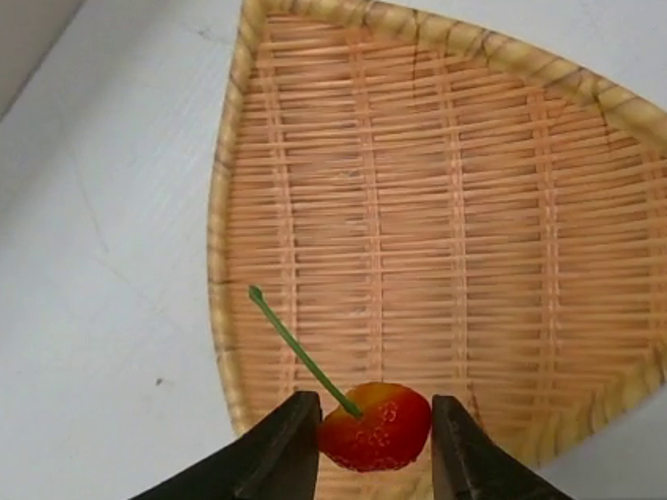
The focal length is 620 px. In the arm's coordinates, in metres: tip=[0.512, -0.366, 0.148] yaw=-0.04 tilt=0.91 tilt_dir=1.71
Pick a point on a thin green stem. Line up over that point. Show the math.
Thin green stem: at (346, 402)
Where the gripper would land: (372, 408)
Error right in the picture ~ -0.003 m
Error up in the picture ~ 0.003 m
Picture right, in the arm's axes = (cos(yaw), sin(yaw)) = (cos(-0.04), sin(-0.04)) = (0.999, -0.040)
Picture up, in the arm's axes = (-sin(yaw), cos(yaw)) = (0.040, 0.999)
Move = error right * picture right + error up * picture up = -0.003 * (0.999, -0.040) + 0.003 * (0.040, 0.999) = (-0.003, 0.003) m
Target = tip + move = (0.512, -0.366) + (-0.003, 0.003) = (0.509, -0.363) m
Distance to move = sqrt((-0.003)**2 + 0.003**2) = 0.004 m
Lined up before moving (within 0.02 m)? 0.004 < 0.02, so yes
